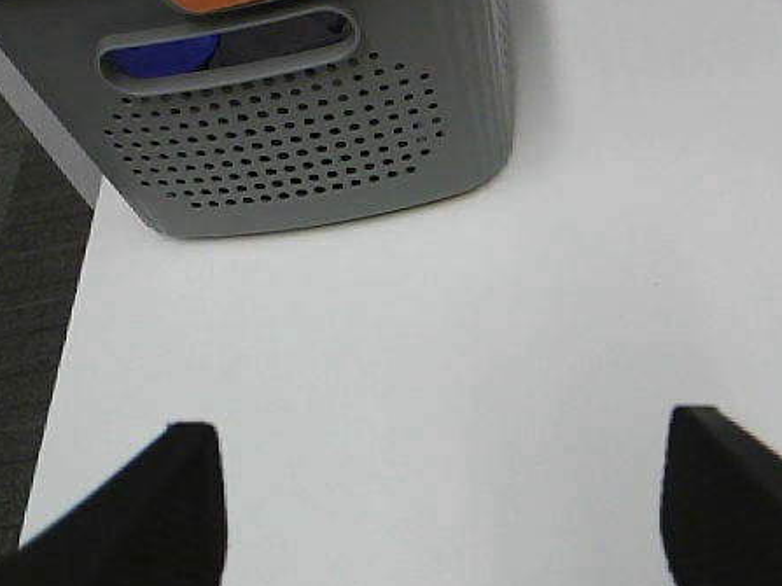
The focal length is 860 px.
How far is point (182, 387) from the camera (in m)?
0.46
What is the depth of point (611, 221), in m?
0.47
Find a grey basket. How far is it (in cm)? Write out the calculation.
Position in the image: (389, 119)
Opposite edges: (6, 52), (508, 52)
Span in pixels = 508 − 6 = 502 px
Real span ≈ 24.0 cm
Depth = focal length × real span ÷ span in pixels = 860 × 24.0 ÷ 502 = 41.1 cm
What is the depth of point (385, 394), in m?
0.43
